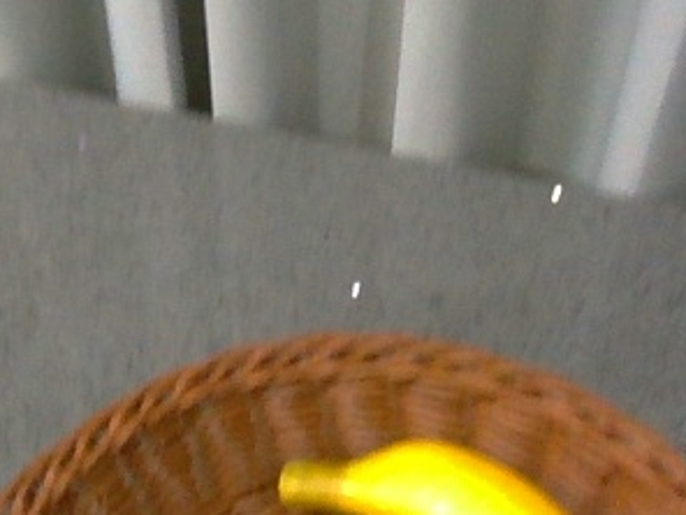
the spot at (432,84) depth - 19.8 in
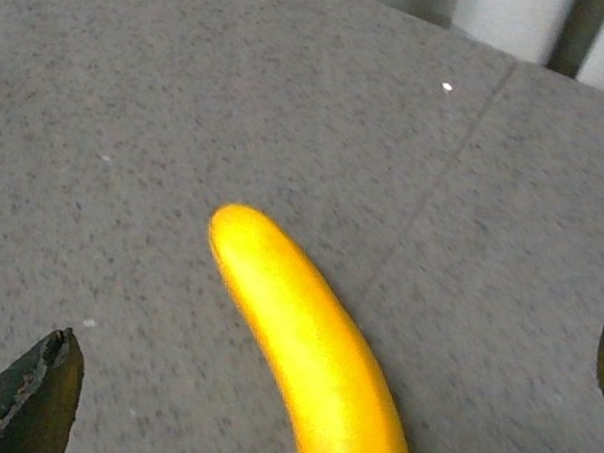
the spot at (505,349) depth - 11.0 in
